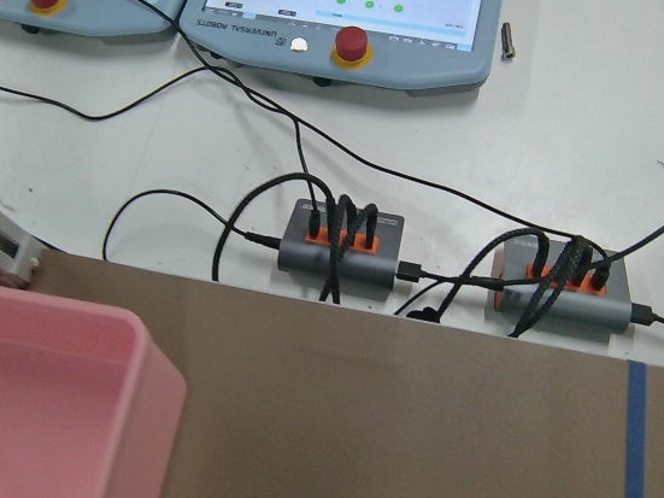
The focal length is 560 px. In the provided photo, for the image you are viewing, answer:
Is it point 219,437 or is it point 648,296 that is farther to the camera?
point 648,296

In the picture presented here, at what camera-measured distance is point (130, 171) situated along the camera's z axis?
51.1cm

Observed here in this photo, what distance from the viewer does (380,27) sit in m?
0.525

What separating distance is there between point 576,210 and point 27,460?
17.50 inches

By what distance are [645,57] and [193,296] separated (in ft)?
1.595

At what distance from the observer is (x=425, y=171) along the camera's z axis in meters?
0.499

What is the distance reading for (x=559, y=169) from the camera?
496 millimetres

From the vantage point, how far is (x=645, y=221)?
47.4 cm

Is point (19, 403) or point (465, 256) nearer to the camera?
point (19, 403)

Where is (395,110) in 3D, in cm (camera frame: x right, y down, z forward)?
(6.0, -13.1, 52.6)

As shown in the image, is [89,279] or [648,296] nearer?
[89,279]

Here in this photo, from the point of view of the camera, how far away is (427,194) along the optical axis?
19.32 inches

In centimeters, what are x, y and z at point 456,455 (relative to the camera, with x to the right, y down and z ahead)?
(6.9, 11.4, 30.8)

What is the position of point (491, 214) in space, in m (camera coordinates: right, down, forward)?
(0.137, -0.030, 0.481)

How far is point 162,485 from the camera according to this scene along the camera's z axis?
0.304 metres

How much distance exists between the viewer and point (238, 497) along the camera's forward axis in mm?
303

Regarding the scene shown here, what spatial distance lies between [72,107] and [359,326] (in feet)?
1.258

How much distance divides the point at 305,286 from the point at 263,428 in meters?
0.160

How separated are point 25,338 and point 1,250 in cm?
5.3

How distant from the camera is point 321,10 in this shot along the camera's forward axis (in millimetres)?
537

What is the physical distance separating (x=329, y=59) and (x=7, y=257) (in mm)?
318

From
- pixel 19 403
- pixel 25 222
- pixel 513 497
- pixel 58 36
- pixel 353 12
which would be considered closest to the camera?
pixel 513 497

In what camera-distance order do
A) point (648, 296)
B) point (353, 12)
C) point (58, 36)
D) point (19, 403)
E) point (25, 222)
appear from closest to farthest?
point (19, 403) < point (648, 296) < point (25, 222) < point (353, 12) < point (58, 36)
